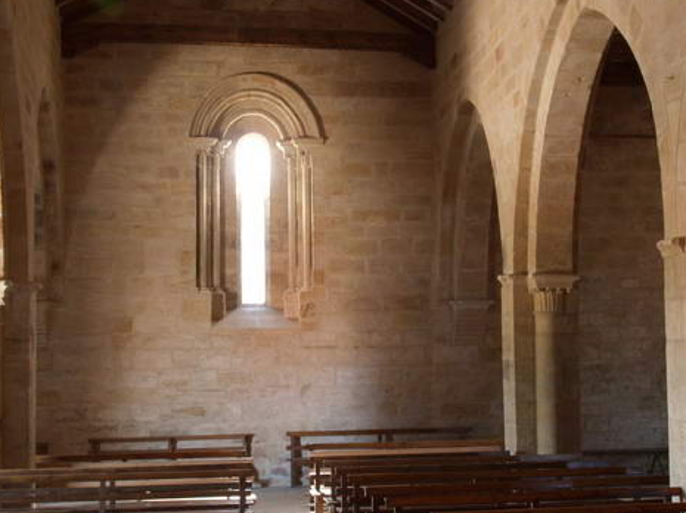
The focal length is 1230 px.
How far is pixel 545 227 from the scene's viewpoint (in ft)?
37.6

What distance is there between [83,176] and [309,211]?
279cm

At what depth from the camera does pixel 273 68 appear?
51.1 feet

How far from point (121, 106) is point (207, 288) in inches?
97.2

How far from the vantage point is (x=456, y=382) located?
1563 cm

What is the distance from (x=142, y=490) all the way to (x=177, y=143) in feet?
23.1

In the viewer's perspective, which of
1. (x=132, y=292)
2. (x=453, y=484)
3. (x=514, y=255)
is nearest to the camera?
(x=453, y=484)

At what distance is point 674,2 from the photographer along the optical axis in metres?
7.71

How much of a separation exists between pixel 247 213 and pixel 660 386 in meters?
5.84

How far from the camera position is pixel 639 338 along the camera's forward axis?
15806 millimetres

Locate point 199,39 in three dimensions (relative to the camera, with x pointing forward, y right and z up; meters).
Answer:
(15.33, -1.76, 2.69)

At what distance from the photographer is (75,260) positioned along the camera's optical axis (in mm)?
15127

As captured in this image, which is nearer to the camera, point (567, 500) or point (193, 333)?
point (567, 500)

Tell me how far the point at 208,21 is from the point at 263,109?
1286mm

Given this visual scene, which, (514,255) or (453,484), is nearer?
(453,484)

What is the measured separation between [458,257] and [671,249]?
776 cm

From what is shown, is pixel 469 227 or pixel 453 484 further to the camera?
pixel 469 227

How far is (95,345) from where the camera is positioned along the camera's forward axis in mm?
15119

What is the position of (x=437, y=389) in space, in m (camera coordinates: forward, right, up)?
(15.63, 1.20, -1.70)

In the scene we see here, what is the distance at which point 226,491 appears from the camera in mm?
9414

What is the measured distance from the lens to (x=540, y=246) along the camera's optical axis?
11539mm

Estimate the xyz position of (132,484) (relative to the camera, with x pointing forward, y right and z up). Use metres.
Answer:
(9.66, -1.63, -1.77)

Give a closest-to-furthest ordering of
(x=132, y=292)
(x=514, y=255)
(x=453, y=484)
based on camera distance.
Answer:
(x=453, y=484), (x=514, y=255), (x=132, y=292)
